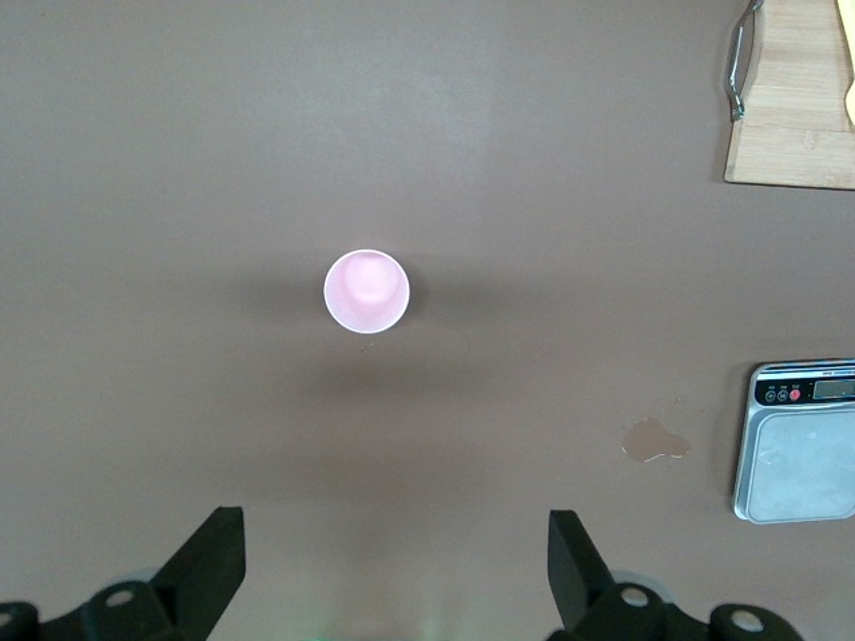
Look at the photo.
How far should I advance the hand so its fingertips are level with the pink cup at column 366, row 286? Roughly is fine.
15 in
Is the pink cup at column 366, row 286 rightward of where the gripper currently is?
no
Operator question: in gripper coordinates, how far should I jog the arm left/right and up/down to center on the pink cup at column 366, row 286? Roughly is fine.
left: 2 in; up: 3 in
